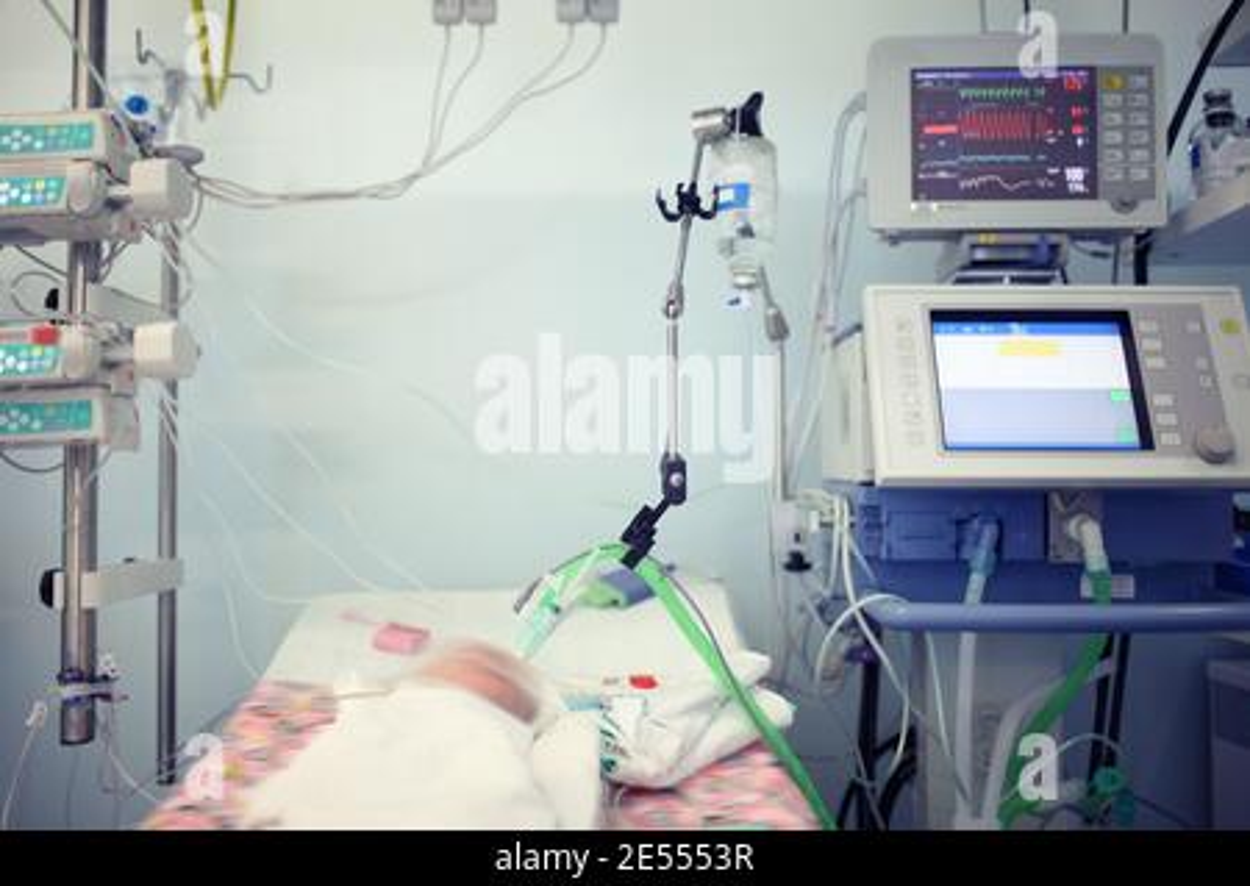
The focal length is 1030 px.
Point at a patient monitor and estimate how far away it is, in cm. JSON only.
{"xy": [1018, 134], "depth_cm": 122.9}
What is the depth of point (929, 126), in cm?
123.2
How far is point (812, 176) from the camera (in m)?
1.578
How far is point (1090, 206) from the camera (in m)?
1.224
